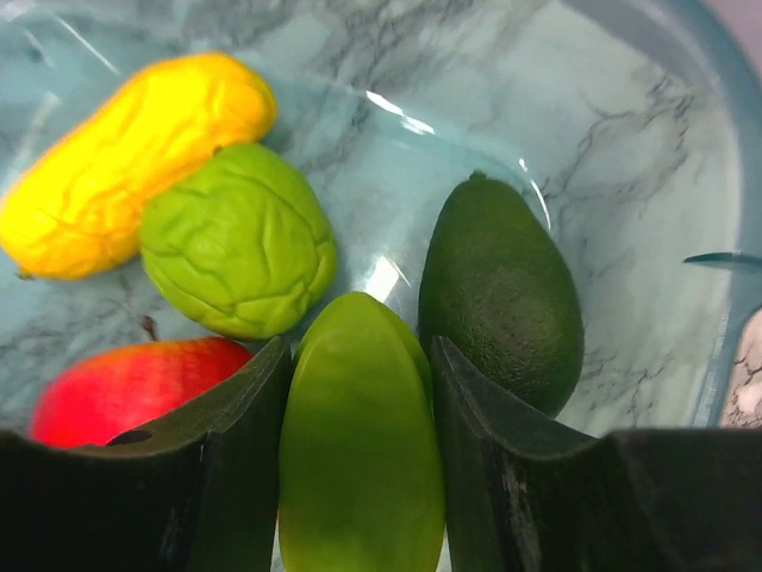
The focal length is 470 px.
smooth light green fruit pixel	(357, 441)
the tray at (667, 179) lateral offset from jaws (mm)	right: 136
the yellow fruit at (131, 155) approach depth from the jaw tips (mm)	65
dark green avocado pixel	(500, 286)
